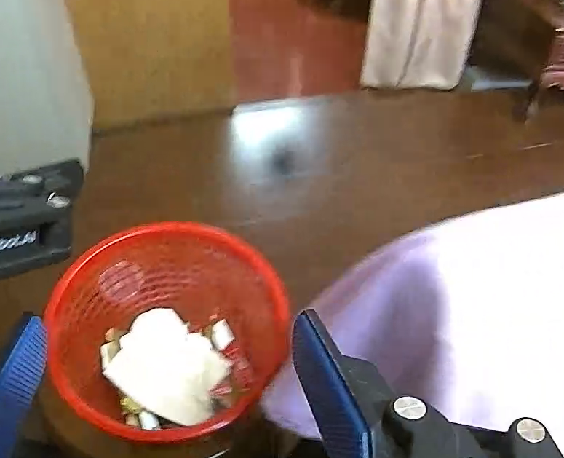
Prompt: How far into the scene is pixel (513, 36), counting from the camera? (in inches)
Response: 58.0 inches.

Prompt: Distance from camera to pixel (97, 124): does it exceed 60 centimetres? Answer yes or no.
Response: Yes.

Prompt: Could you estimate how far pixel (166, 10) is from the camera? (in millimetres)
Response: 1306 millimetres.

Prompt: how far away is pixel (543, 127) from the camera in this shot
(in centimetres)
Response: 159.0 centimetres.

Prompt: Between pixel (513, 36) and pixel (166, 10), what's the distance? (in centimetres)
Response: 131.4 centimetres.

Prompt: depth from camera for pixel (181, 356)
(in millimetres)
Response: 433 millimetres.

